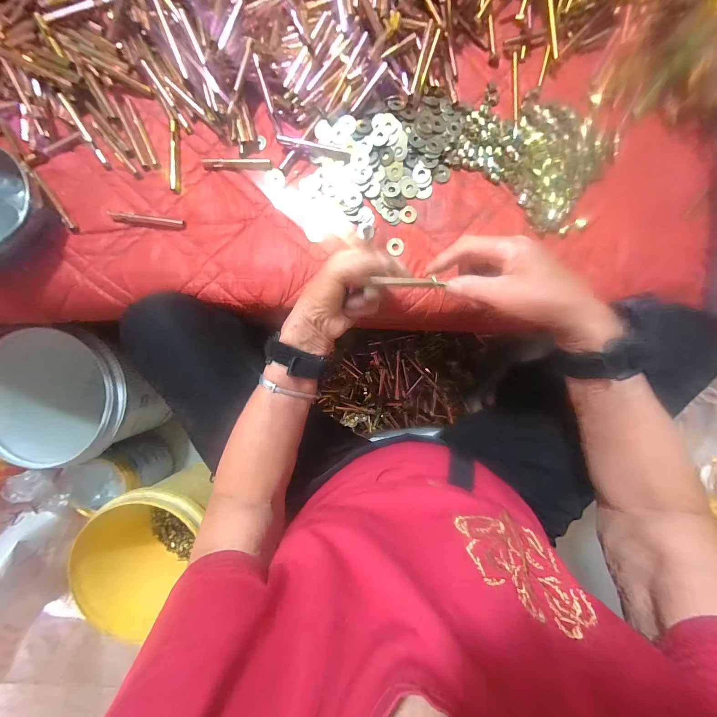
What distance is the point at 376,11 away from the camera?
0.353m

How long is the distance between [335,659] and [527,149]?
20.77 inches

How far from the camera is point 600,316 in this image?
0.822ft

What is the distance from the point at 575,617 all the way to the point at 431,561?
0.099 m

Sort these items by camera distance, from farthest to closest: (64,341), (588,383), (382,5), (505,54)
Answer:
(64,341) → (505,54) → (382,5) → (588,383)

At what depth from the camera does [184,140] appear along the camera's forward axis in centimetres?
39.3

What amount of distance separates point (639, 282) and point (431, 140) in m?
0.311

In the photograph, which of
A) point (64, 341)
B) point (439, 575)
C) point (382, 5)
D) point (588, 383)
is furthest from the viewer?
point (64, 341)

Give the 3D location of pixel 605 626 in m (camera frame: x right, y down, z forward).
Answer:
(0.163, 0.177, 0.200)

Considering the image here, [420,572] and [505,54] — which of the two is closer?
[420,572]

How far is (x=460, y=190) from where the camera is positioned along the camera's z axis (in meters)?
0.386

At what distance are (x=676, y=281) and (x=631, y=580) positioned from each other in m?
0.340

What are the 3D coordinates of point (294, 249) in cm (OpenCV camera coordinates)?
(-8.1, -13.8, 38.5)

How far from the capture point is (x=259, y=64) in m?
0.362

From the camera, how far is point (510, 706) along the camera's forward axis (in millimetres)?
151

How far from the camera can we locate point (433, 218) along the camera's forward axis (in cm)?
38.4

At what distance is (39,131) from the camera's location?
0.376 meters

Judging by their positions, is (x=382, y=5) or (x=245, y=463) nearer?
(x=245, y=463)

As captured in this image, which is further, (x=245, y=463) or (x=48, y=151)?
(x=48, y=151)

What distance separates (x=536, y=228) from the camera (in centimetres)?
38.0

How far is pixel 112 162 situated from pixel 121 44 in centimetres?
14.0

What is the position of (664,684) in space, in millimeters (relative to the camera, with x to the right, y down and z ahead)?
(161, 172, 160)

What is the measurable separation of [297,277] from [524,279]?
0.254m
